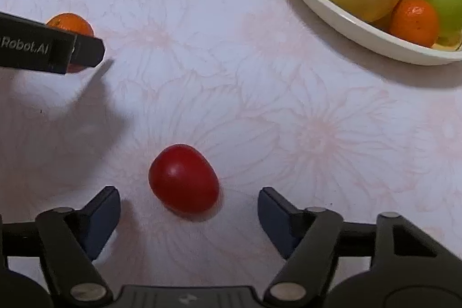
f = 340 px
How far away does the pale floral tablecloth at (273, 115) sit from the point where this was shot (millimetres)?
191 mm.
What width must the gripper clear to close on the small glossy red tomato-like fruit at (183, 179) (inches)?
1.4 in.
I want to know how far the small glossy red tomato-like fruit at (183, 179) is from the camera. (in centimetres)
15.2 cm.
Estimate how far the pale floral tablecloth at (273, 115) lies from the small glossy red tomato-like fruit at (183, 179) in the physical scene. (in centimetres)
7.1 cm.
